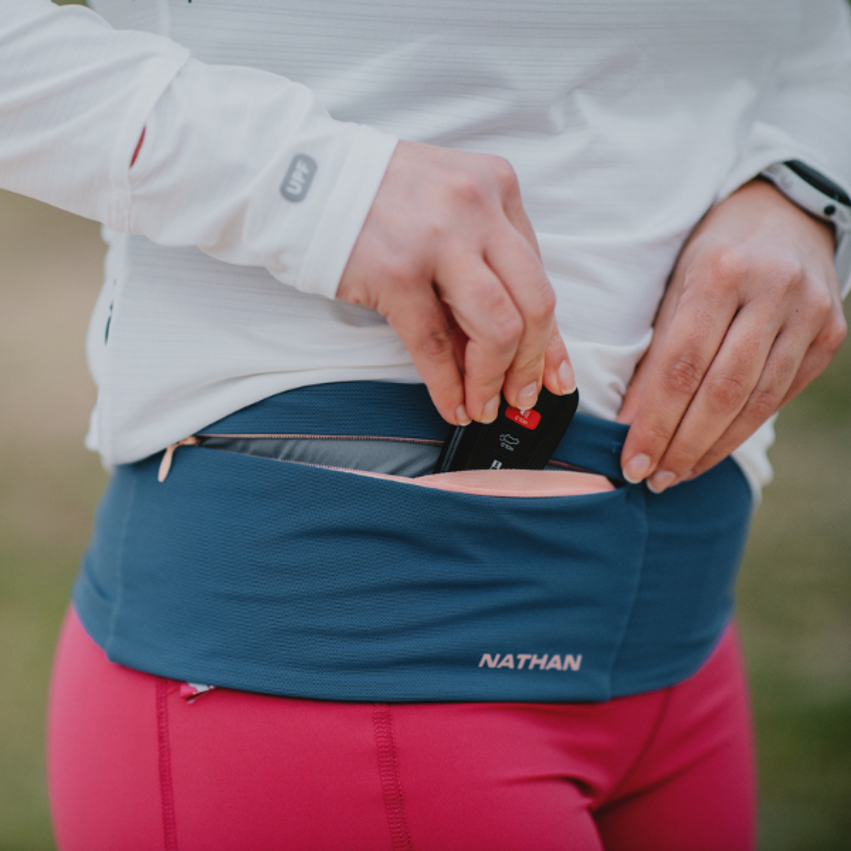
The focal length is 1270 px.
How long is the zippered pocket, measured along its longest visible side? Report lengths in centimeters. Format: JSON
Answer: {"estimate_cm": 21.0}
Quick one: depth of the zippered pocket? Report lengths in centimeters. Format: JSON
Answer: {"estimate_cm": 61.0}
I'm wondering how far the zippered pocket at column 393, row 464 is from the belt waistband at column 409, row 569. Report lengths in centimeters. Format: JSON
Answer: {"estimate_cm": 5.3}
